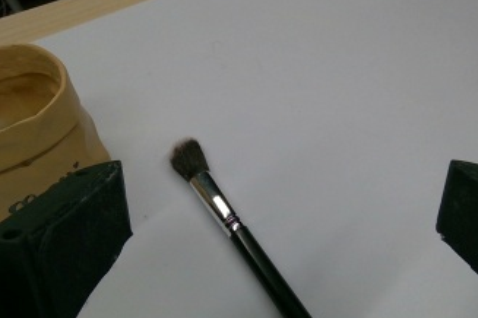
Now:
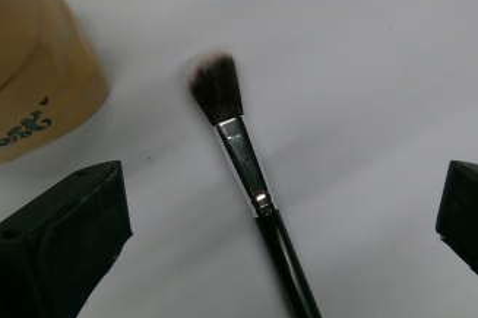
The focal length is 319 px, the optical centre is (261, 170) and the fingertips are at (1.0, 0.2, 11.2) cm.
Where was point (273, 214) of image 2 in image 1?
[243, 229]
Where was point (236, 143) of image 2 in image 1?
[205, 186]
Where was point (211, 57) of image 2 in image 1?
[182, 140]
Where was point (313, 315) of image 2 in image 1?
[296, 306]
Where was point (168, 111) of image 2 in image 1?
[157, 182]
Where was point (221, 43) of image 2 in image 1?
[190, 135]
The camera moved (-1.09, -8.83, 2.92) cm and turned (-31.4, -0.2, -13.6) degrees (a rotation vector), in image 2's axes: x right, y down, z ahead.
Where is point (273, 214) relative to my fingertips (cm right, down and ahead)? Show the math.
Same point in image 1: (243, 229)
Lens distortion: small
Corrected for the turn = (243, 229) rotated by (31.4, 0.2, 13.6) degrees = (251, 43)
Shift in y = 43 − 214 = -171 px
Pixels from centre = 43 − 170 = -127 px
Depth = (focal length × move down − pixels from centre × move ahead) ÷ shift = (319 × (-8.83) − (-127) × 2.92) ÷ (-171) = (-2816.77 − (-370.84)) ÷ (-171) = -2445.93 ÷ (-171) = 14.3 cm
Right of the camera = (x − centre x) × depth ÷ focal length = (273 − 261) × 14.3 ÷ 319 = 0.5 cm
Down from the camera = (y − centre y) × depth ÷ focal length = (214 − 170) × 14.3 ÷ 319 = 2.0 cm
Offset = (right, down, depth) − fingertips = (0.5, 2.0, 14.3) − (1.0, 0.2, 11.2) = (-0.5, 1.8, 3.1) cm
Between the fingers? no
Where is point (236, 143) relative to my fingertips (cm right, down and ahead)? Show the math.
Same point in image 1: (205, 186)
Lens distortion: small
Corrected for the turn = (205, 186) rotated by (31.4, 0.2, 13.6) degrees = (219, -18)
Shift in y = -18 − 143 = -161 px
Pixels from centre = -18 − 170 = -188 px
Depth = (focal length × move down − pixels from centre × move ahead) ÷ shift = (319 × (-8.83) − (-188) × 2.92) ÷ (-161) = (-2816.77 − (-548.96)) ÷ (-161) = -2267.81 ÷ (-161) = 14.1 cm
Right of the camera = (x − centre x) × depth ÷ focal length = (236 − 261) × 14.1 ÷ 319 = -1.1 cm
Down from the camera = (y − centre y) × depth ÷ focal length = (143 − 170) × 14.1 ÷ 319 = -1.2 cm
Offset = (right, down, depth) − fingertips = (-1.1, -1.2, 14.1) − (1.0, 0.2, 11.2) = (-2.1, -1.4, 2.9) cm
Between the fingers? no
